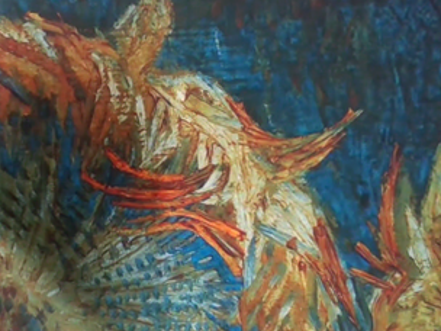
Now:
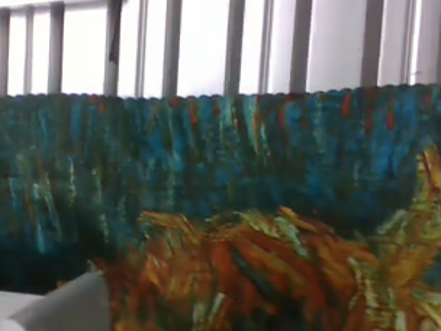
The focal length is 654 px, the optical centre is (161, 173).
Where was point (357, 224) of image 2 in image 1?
[97, 22]
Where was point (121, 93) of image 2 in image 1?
out of view
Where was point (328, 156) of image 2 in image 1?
out of view
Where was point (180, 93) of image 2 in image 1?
out of view
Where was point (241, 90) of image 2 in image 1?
out of view
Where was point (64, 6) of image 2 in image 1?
out of view
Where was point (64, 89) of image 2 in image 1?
out of view
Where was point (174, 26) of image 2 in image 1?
out of view
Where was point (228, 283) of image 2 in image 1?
out of view
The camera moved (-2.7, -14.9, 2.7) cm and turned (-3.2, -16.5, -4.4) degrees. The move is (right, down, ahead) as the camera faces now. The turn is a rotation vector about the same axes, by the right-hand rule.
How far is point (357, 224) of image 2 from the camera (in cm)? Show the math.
In image 1: (97, 22)
Lens distortion: small
With the camera's turn undone = (97, 22) rotated by (3.2, 16.5, 4.4) degrees = (301, -17)
Shift in y = -17 − 224 = -241 px
Pixels from centre = -17 − 173 = -190 px
Depth = (focal length × move down − pixels from centre × move ahead) / shift = (654 × (-14.9) − (-190) × 2.7) / (-241) = (-9744.6 − (-513)) / (-241) = -9231.6 / (-241) = 38.3 cm
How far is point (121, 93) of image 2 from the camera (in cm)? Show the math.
In image 1: out of view, so can't triangulate
Depth by eye ≈ 42.1 cm
